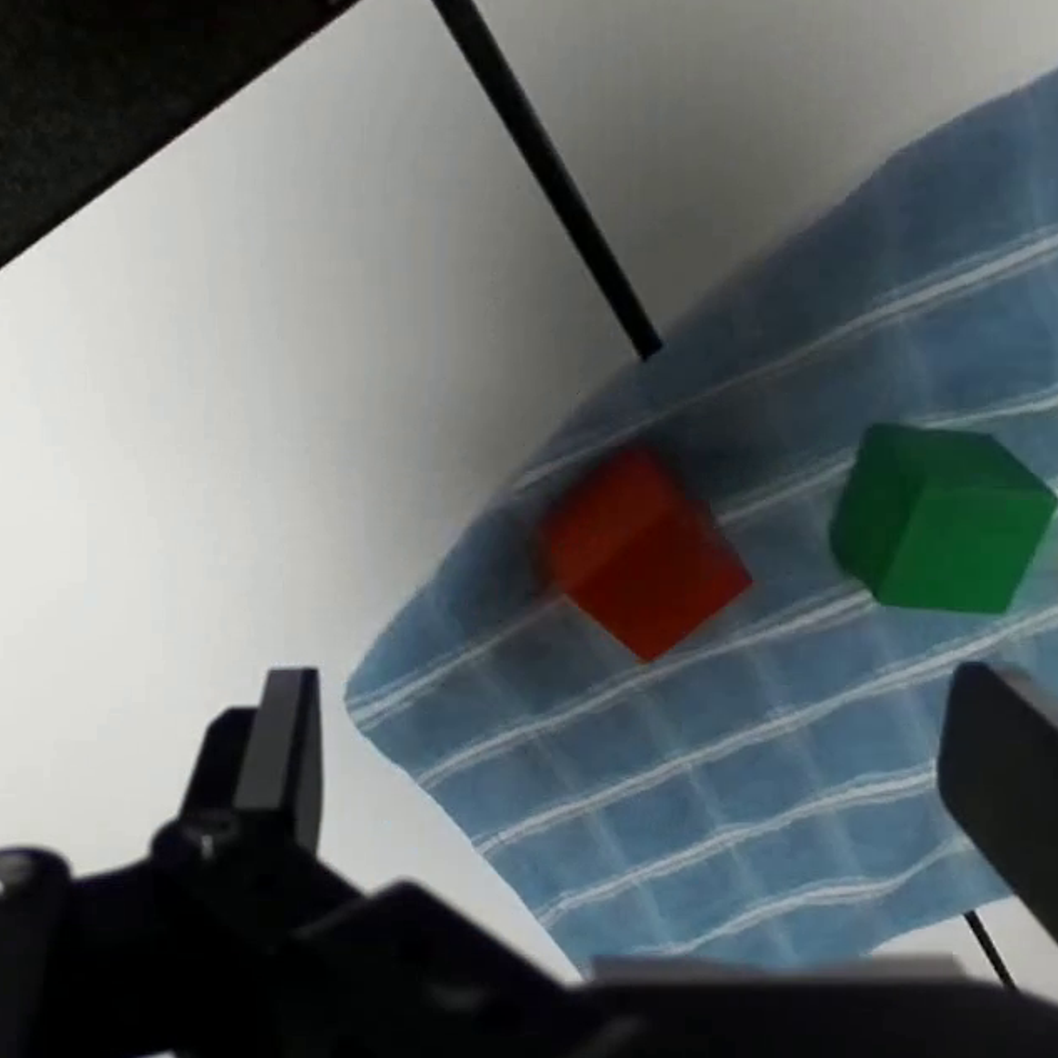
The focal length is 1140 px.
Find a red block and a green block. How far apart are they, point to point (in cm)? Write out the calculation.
Red block: at (644, 564), depth ≈ 39.9 cm
Green block: at (941, 518), depth ≈ 39.5 cm
Gap in the image plane ≈ 10.3 cm
Depth gap = 39.9 − 39.5 = 0.4 cm
Straight-line distance = √(gap in the image plane² + depth gap²) = √(10.3² + 0.4²) = 10.3 cm
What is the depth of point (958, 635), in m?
0.484
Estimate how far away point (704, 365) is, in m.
0.408
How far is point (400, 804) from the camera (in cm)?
53.2
